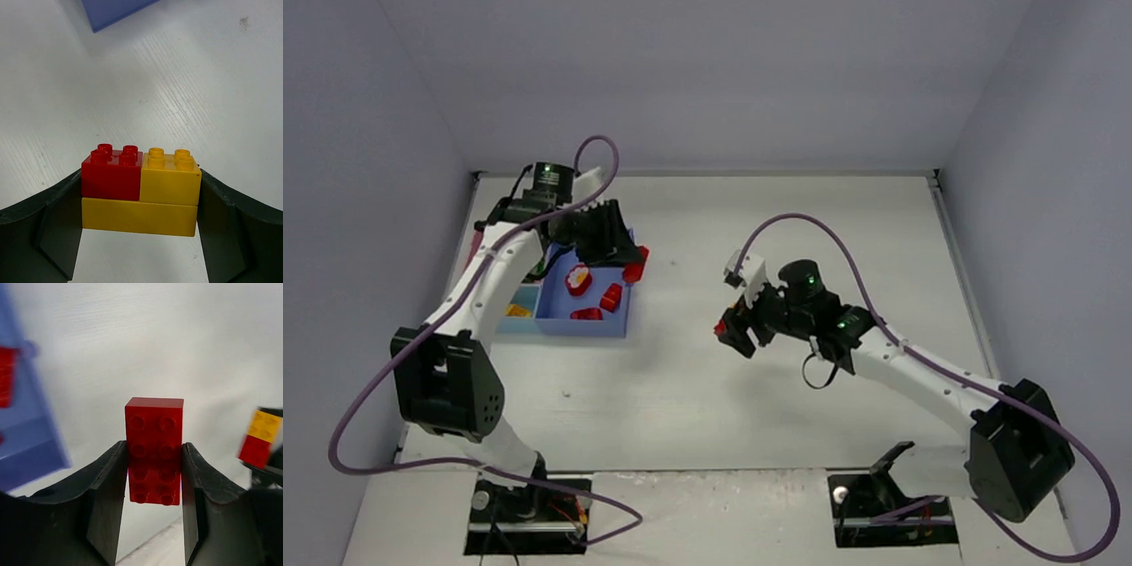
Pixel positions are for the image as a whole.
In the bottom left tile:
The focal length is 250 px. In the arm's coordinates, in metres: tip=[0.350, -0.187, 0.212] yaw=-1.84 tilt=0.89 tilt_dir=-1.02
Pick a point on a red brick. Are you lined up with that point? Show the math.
Red brick: at (154, 434)
Spot straight below the gripper: (152, 447)
Offset right in the image ≈ -0.007 m
Offset up in the image ≈ 0.013 m
Image right, in the arm's axes = (cos(yaw), sin(yaw)) = (cos(-1.84), sin(-1.84)) = (-0.266, -0.964)
Image up, in the arm's axes = (-sin(yaw), cos(yaw)) = (0.964, -0.266)
Move = offset right × image right + offset up × image up = -0.007 × (-0.266, -0.964) + 0.013 × (0.964, -0.266) = (0.014, 0.003) m
Target = tip + move = (0.350, -0.187) + (0.014, 0.003) = (0.364, -0.184) m
Length of the move = √(0.014² + 0.003²) = 0.014 m
Lined up (within 0.02 m)? 0.014 < 0.02, so yes
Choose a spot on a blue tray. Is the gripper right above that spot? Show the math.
Blue tray: at (20, 447)
Spot straight below the gripper: (152, 447)
Offset right in the image ≈ -0.045 m
Offset up in the image ≈ -0.048 m
Image right, in the arm's axes = (cos(yaw), sin(yaw)) = (cos(-1.84), sin(-1.84)) = (-0.266, -0.964)
Image up, in the arm's axes = (-sin(yaw), cos(yaw)) = (0.964, -0.266)
Move = offset right × image right + offset up × image up = -0.045 × (-0.266, -0.964) + (-0.048) × (0.964, -0.266) = (-0.034, 0.056) m
Target = tip + move = (0.350, -0.187) + (-0.034, 0.056) = (0.316, -0.131) m
Length of the move = √((-0.034)² + 0.056²) = 0.066 m
Lined up (within 0.02 m)? 0.066 ≥ 0.02, so no
